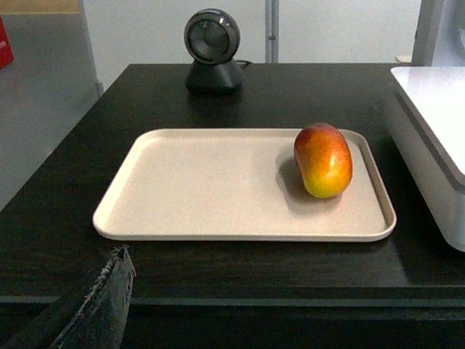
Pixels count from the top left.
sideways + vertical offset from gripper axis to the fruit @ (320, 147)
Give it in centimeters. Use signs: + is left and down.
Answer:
-4.8, 15.2
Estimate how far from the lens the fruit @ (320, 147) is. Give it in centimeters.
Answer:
46.3
